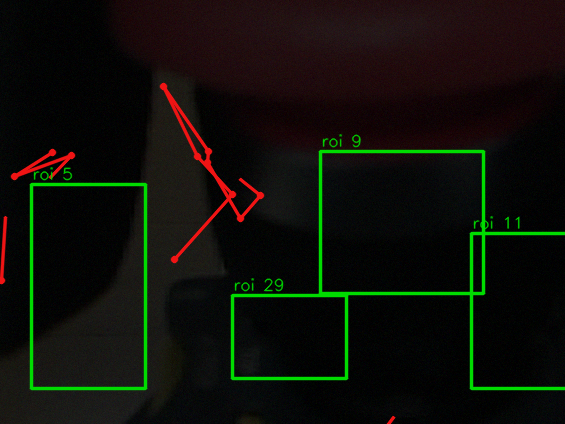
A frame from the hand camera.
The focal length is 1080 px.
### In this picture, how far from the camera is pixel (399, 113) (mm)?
Close to 72 mm.

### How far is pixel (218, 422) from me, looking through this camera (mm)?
That's 93 mm.

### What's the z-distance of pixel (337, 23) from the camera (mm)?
Estimated at 62 mm.

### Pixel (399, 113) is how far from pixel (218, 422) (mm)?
Close to 34 mm.

